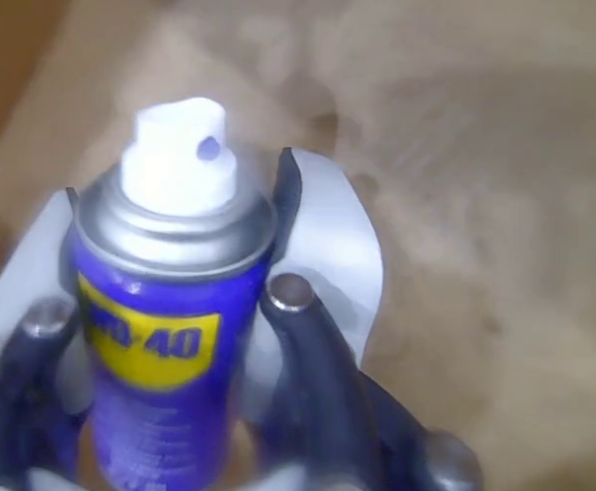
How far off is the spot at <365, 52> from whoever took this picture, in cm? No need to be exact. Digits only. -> 17
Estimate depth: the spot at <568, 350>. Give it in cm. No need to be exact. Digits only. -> 19
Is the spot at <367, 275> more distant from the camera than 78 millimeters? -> yes
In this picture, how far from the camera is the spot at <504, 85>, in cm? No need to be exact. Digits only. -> 17
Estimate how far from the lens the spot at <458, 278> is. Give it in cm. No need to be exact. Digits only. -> 19
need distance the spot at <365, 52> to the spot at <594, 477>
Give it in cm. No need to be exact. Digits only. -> 18
